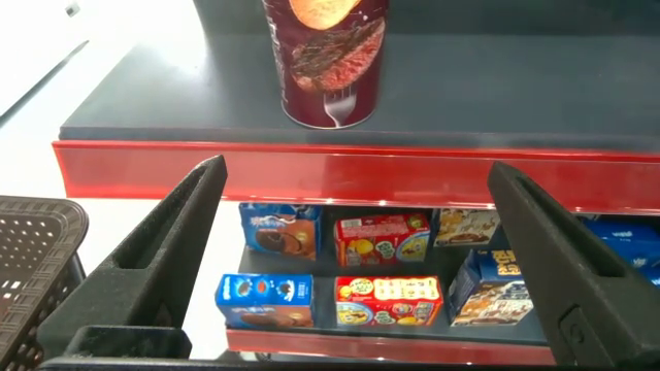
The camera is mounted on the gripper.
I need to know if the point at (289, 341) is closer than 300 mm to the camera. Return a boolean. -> False
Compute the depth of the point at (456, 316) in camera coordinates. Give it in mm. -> 446 mm.
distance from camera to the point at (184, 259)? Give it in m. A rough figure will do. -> 0.09 m.
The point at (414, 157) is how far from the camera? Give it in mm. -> 186 mm.
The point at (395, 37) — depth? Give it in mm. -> 262 mm.
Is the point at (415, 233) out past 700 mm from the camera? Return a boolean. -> False
